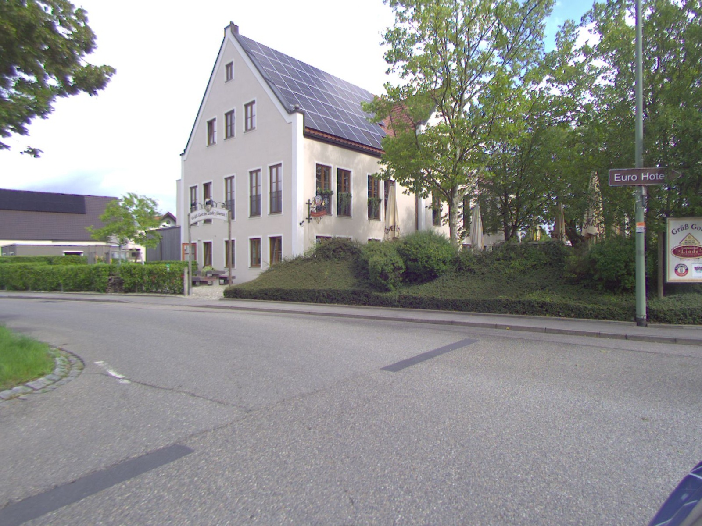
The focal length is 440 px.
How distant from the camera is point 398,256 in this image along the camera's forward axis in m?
12.3

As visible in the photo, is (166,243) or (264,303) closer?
(264,303)

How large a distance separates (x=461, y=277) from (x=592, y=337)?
4185 mm

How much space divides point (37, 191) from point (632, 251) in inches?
2076

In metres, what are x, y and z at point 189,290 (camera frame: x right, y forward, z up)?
(-6.97, 18.84, -1.14)

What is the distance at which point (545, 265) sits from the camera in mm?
11521

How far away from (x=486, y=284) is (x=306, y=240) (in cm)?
1097

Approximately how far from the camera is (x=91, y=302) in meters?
16.7

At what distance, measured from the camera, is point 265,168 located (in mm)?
22049

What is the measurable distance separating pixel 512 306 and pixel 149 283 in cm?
1420

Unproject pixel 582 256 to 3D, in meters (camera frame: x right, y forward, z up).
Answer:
(5.59, 10.51, 0.15)

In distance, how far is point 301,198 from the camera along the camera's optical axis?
20.5 m

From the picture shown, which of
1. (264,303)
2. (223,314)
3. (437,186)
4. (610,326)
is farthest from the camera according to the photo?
(437,186)

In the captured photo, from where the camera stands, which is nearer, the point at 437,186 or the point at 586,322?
the point at 586,322

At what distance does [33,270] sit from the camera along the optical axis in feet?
72.3

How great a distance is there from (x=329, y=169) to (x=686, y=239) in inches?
614

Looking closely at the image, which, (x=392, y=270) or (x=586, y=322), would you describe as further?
(x=392, y=270)

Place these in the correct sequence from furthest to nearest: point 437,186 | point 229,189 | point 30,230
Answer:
point 30,230 → point 229,189 → point 437,186

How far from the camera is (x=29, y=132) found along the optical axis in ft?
20.4

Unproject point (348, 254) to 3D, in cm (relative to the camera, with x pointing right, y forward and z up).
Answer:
(-8, 1427, 26)

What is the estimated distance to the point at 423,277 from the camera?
12.5 metres

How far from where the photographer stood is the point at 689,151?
10406mm

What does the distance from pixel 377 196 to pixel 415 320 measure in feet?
48.0
